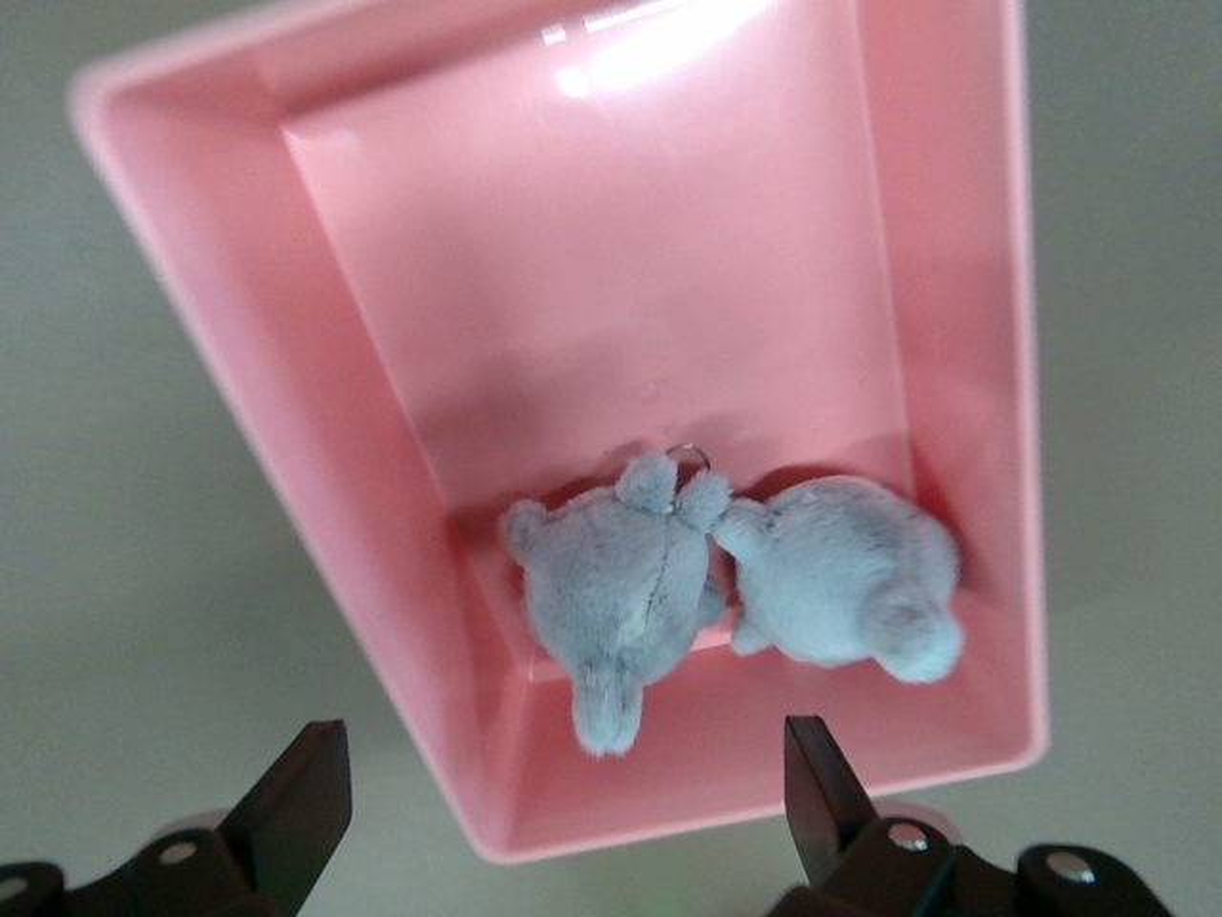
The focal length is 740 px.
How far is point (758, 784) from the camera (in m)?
0.32
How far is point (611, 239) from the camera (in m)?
0.30
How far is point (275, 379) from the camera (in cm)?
25.2
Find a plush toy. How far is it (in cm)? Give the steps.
Location: (846, 572)
Edges: (737, 578), (955, 578)
Size in pixels = 955 - 737 = 218 px
Actual size ≈ 8.8 cm
Distance = focal length × actual size / size in pixels = 740 × 8.8 / 218 = 29.9 cm
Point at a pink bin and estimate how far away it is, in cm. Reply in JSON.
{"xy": [482, 249], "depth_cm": 30.2}
